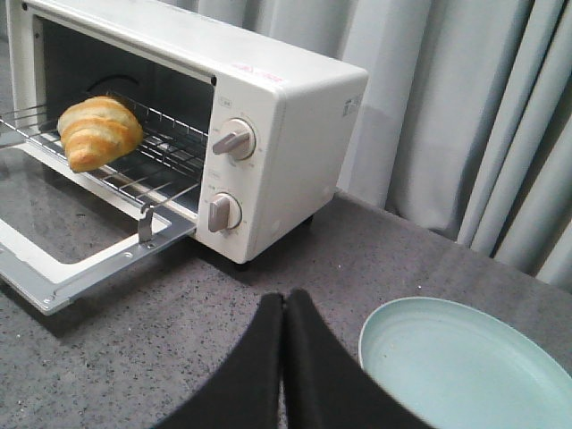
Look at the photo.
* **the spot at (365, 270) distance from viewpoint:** 523 millimetres.
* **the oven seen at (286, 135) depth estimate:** 386 millimetres.
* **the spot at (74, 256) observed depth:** 432 millimetres.
